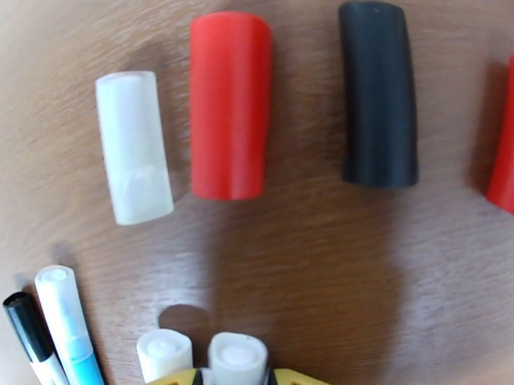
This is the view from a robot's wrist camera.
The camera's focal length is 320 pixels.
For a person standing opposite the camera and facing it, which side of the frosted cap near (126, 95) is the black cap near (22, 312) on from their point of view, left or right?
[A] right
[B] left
A
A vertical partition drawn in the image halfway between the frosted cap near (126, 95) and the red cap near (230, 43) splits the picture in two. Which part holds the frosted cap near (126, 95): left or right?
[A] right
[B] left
B
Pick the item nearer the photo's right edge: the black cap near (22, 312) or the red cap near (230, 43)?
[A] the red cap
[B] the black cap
A
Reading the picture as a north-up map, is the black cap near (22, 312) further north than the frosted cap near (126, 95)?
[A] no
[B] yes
A
